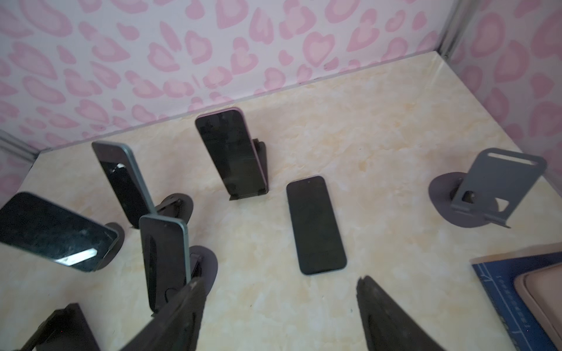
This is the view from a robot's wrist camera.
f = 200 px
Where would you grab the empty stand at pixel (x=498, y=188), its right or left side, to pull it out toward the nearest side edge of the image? right
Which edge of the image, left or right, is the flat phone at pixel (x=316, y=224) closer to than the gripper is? right
